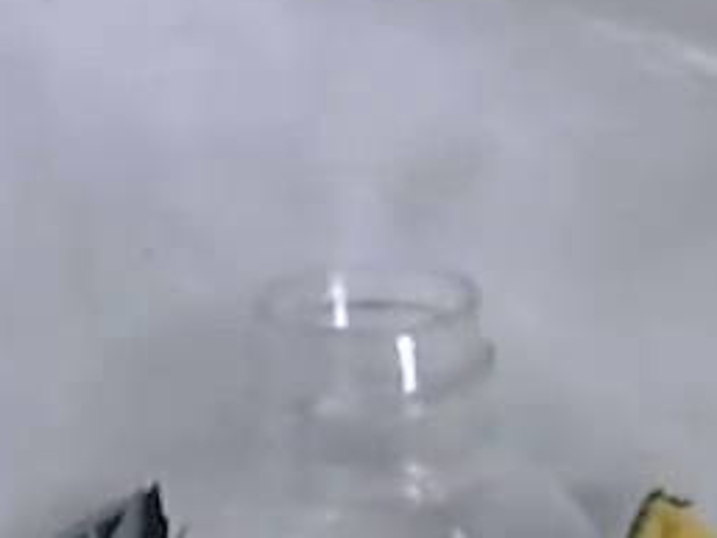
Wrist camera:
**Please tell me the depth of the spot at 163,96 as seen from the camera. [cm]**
I'd estimate 11.8 centimeters.

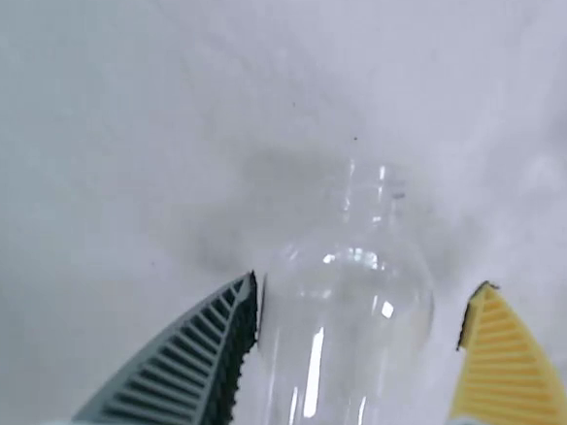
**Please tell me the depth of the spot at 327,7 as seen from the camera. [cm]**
I'd estimate 12.2 centimeters.

